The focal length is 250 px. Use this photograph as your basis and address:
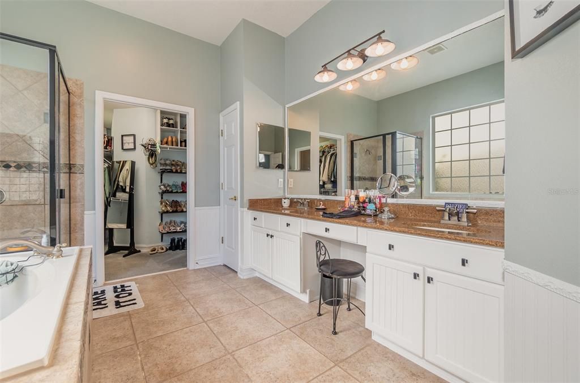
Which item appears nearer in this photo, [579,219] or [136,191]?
[579,219]

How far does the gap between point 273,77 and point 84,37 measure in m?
2.11

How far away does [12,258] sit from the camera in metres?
1.53

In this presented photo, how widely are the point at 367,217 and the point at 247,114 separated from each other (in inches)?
76.2

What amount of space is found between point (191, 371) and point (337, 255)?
1563mm

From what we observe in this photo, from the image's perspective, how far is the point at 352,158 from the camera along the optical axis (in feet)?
8.15

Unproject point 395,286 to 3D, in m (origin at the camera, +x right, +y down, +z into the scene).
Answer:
(0.66, 0.60, 1.56)

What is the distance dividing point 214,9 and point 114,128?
2.89 m

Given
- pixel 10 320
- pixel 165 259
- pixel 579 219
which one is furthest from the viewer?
pixel 165 259

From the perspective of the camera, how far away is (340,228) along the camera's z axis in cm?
194

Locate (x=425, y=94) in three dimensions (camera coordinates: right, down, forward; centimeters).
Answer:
(106, -76, 194)

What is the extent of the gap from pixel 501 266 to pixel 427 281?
14.4 inches

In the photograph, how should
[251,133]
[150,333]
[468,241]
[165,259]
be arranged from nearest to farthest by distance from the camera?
[468,241] → [150,333] → [251,133] → [165,259]

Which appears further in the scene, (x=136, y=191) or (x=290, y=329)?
(x=136, y=191)

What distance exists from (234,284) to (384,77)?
2605 mm

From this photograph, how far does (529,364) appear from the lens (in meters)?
0.82

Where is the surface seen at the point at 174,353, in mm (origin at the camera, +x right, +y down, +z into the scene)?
(-759, 1068, 1631)

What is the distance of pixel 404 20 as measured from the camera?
6.62 ft

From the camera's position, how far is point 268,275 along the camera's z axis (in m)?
2.71

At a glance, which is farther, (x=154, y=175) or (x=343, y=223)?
(x=154, y=175)

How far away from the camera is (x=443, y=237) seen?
4.31ft

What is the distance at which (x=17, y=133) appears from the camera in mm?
2113

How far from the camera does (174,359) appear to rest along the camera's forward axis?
5.18ft
